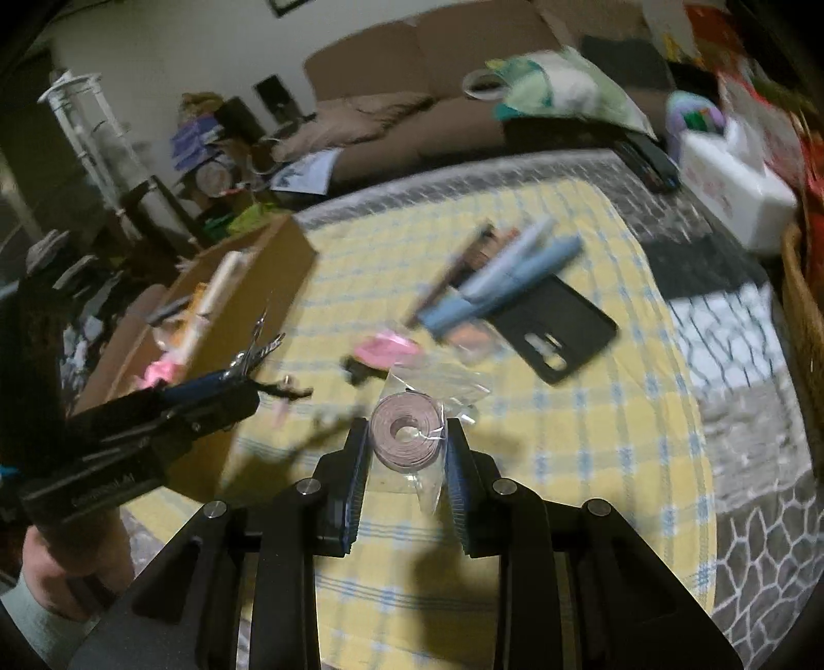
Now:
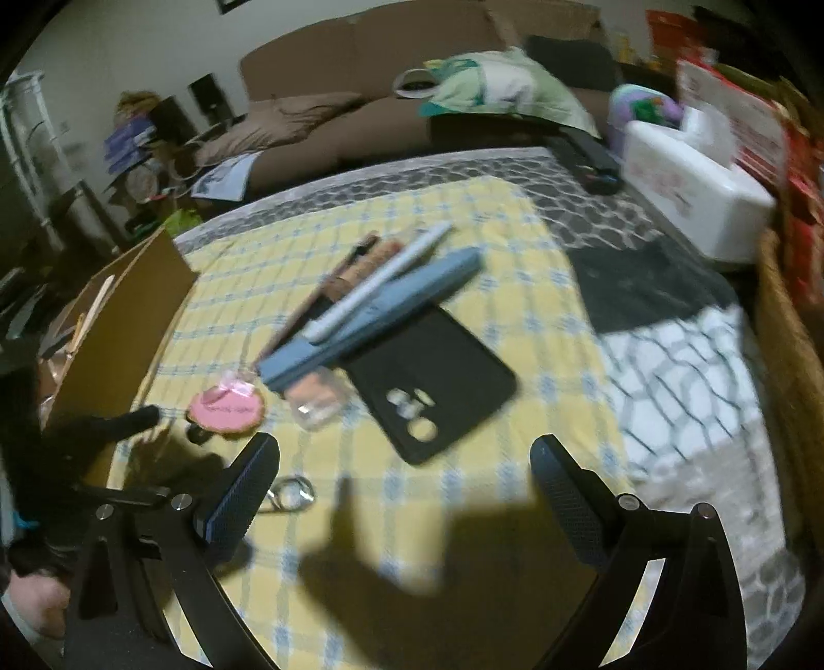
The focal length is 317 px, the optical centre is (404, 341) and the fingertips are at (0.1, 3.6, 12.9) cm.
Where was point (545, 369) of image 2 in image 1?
[634, 322]
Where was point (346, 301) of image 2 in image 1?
[491, 271]
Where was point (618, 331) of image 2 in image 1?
[681, 299]
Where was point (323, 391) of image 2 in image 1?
[479, 335]
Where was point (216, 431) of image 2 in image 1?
[385, 369]
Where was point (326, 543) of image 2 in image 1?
[492, 445]
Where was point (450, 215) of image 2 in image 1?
[548, 209]
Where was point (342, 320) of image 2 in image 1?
[490, 284]
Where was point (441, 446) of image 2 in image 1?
[569, 371]
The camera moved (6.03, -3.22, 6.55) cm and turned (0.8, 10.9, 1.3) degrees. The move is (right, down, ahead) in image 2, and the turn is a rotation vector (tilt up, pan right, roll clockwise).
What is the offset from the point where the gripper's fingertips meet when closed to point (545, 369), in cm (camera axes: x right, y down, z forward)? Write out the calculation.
Match in image 1: (634, 322)
Lens distortion: too large to triangulate
Estimated depth ≈ 17.1 cm
Right of the camera ≈ 8.2 cm
Down from the camera ≈ 1.6 cm
Offset = (right, down, depth) − fingertips = (8.2, 1.6, 17.1) − (0.1, 3.6, 12.9) = (8.1, -2.0, 4.2) cm
Between the fingers? no
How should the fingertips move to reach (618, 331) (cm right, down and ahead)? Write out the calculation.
Match in image 1: (681, 299)
Lens distortion: too large to triangulate
Estimated depth ≈ 17.7 cm
Right of the camera ≈ 14.3 cm
Down from the camera ≈ -0.7 cm
Offset = (right, down, depth) − fingertips = (14.3, -0.7, 17.7) − (0.1, 3.6, 12.9) = (14.2, -4.3, 4.8) cm
Between the fingers? no
